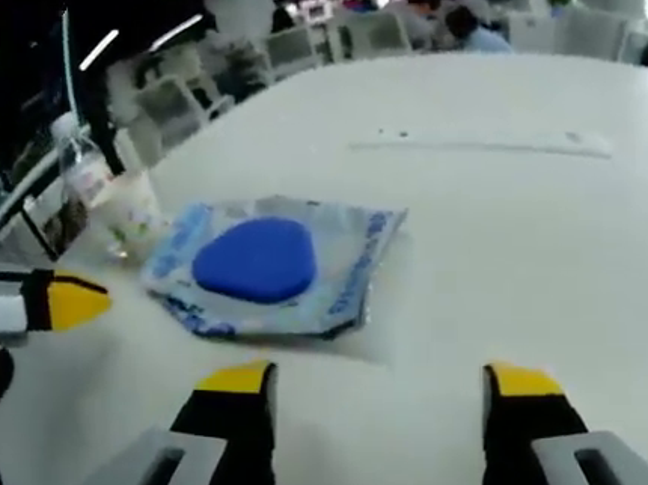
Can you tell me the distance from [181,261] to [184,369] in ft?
0.346

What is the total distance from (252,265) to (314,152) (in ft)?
0.664

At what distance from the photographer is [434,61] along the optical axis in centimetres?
64.8

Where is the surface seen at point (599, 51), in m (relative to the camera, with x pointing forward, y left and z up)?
(0.902, -1.294, 0.933)

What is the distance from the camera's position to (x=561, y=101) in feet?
1.087

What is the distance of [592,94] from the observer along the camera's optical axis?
1.093 feet

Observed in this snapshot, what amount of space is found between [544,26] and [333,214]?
2.974 m

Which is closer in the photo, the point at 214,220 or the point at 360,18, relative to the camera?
the point at 214,220

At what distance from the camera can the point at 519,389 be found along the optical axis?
0.247 feet

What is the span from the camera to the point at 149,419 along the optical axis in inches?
6.44

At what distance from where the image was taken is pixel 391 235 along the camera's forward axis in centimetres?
20.0

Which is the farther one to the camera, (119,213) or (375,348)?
(119,213)

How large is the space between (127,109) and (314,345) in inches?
200.36

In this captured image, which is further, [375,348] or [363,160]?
[363,160]

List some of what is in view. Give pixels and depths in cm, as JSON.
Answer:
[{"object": "pouch", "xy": [353, 255], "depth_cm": 20.5}]

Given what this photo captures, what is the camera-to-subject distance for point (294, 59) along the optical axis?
2400mm

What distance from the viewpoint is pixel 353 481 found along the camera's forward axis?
0.376 feet

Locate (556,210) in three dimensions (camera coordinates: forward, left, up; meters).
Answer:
(0.193, -0.173, 0.023)
